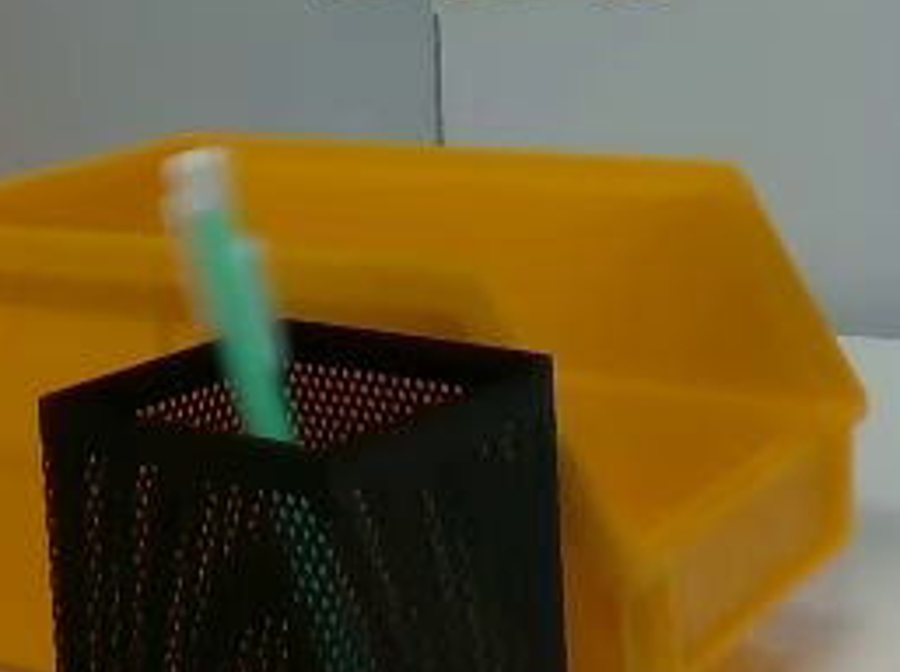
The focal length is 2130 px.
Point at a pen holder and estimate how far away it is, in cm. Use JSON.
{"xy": [313, 638], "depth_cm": 36.4}
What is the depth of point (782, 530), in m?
0.506
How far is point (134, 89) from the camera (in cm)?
72.2
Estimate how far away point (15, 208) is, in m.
0.568
